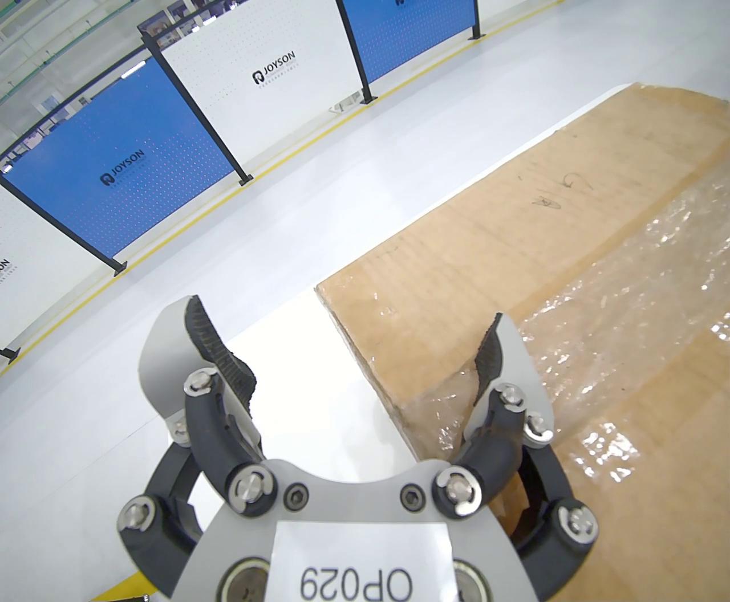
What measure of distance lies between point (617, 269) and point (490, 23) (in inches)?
164.83

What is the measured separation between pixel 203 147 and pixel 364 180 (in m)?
1.51

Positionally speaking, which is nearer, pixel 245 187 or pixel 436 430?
pixel 436 430

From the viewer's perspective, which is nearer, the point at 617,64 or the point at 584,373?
the point at 584,373

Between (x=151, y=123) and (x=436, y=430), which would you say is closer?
(x=436, y=430)

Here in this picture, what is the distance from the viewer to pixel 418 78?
101.36 inches

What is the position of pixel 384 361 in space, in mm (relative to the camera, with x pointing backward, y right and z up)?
(-136, 15, -27)

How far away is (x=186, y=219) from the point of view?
252.2 cm

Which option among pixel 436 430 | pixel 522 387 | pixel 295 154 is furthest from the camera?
pixel 295 154

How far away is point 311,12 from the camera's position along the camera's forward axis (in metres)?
2.01

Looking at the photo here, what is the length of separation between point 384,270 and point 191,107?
2.77m

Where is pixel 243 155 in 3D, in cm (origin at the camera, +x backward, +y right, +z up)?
(-244.5, -100.7, 138.4)

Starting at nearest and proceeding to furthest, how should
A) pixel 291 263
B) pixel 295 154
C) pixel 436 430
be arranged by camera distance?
pixel 436 430 < pixel 291 263 < pixel 295 154

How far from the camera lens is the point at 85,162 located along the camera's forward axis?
1.94m

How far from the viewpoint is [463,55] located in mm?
2562

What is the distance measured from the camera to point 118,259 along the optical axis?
244.2 cm

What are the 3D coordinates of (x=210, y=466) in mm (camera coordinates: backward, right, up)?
(-68, -37, -41)

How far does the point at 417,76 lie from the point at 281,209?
2.05 meters

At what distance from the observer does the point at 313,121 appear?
2539 mm

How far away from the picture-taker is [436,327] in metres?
0.14

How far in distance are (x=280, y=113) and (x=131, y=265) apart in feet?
6.29

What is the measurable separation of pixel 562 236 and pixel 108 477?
1832 millimetres

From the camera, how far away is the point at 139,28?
2.58m
